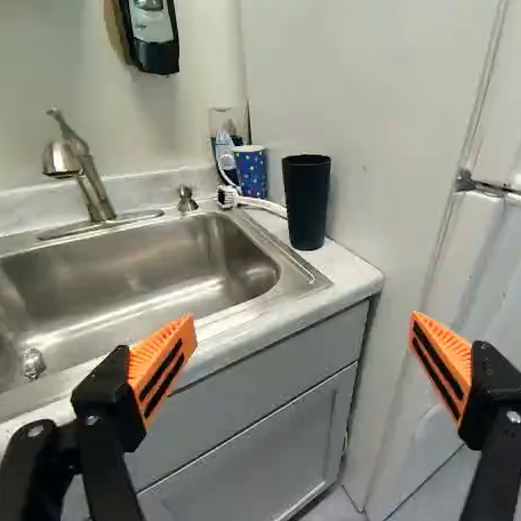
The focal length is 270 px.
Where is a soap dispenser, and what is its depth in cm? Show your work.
Position in the image: (144, 18)
Edge pixels: (121, 26), (175, 18)
Size in the image = √((175 - 121)² + (26 - 18)²) = 55 px
True size ≈ 11.0 cm
Distance = focal length × true size / size in the image = 270 × 11.0 / 55 = 54.0 cm
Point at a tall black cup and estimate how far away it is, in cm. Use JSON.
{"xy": [306, 201], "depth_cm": 47.6}
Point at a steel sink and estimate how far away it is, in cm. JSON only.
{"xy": [118, 272], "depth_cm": 64.7}
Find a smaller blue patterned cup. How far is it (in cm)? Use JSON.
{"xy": [253, 171], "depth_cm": 71.1}
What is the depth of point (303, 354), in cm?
43.7
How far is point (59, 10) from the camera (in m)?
0.52
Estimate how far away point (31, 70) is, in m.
0.54
